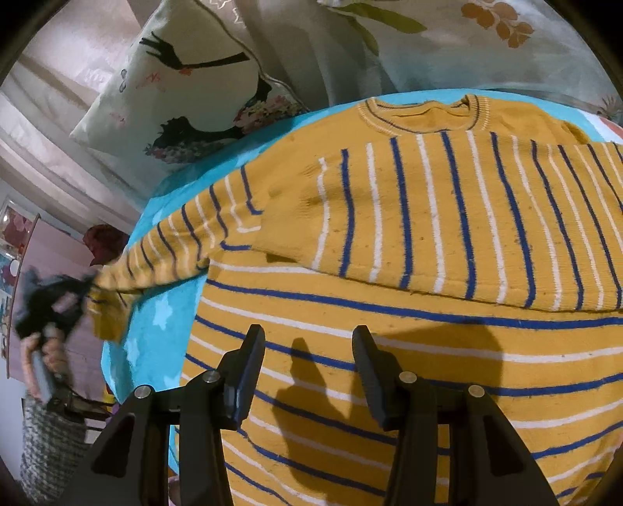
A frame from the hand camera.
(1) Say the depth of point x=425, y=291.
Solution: Approx. 131 millimetres
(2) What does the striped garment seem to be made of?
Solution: Knitted fabric
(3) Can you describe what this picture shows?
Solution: A mustard sweater with navy and white stripes lies partly folded on a turquoise star-print cloth, with printed pillows behind it, black gripper jaws in front and a hand holding a black device at the left.
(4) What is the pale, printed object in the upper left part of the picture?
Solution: A pillow
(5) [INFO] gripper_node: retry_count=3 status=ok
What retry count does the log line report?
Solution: The log line reports a retry count of 3.
